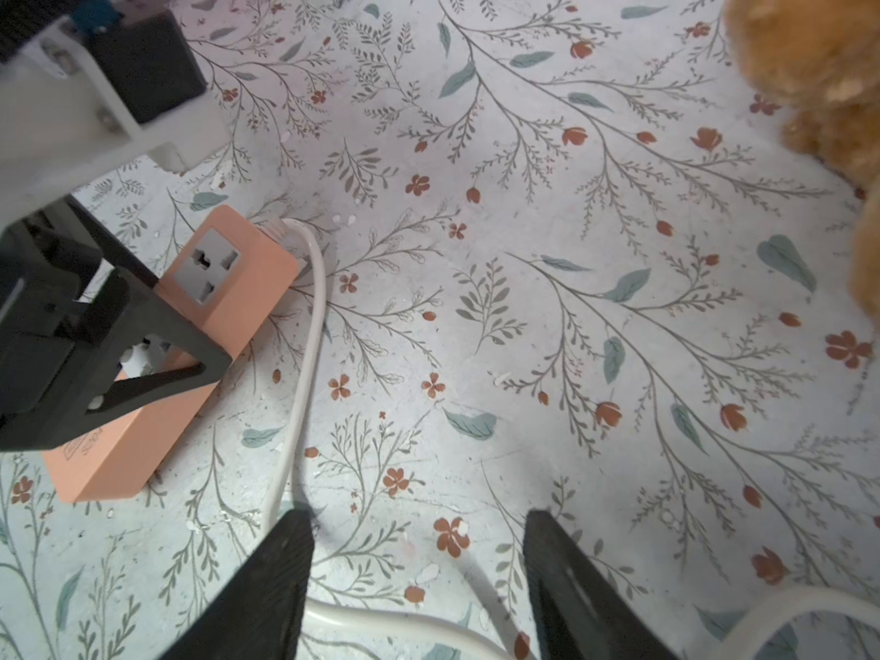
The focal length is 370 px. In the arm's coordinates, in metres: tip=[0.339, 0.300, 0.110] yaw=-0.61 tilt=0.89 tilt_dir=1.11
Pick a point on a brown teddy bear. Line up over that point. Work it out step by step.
Brown teddy bear: at (852, 60)
Where the gripper would land: (455, 517)
Offset right in the image ≈ 0.137 m
Offset up in the image ≈ 0.123 m
Image right, in the arm's axes = (cos(yaw), sin(yaw)) = (cos(-0.61), sin(-0.61)) = (0.820, -0.573)
Image up, in the arm's axes = (-sin(yaw), cos(yaw)) = (0.573, 0.820)
Move = offset right * image right + offset up * image up = 0.137 * (0.820, -0.573) + 0.123 * (0.573, 0.820) = (0.183, 0.022) m
Target = tip + move = (0.339, 0.300) + (0.183, 0.022) = (0.522, 0.322) m
Length of the move = sqrt(0.183^2 + 0.022^2) = 0.184 m
Lined up before the move (within 0.02 m)? 0.184 >= 0.02, so no
